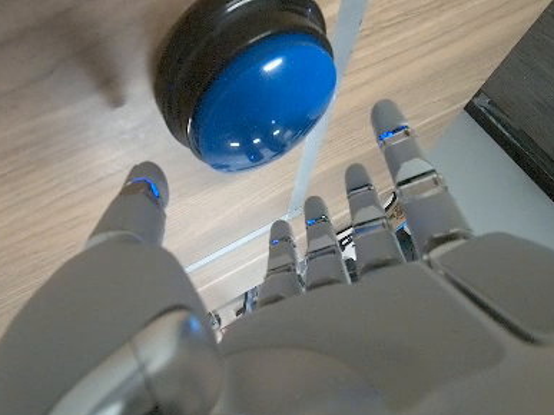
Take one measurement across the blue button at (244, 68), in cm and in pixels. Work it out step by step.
True span ≈ 7.5 cm
Opposite edges: (186, 10), (308, 132)
Span in pixels = √((308 − 186)² + (132 − 10)²) = 173 px
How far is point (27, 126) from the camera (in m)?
0.131
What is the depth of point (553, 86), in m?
1.312
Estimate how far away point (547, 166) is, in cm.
150.0
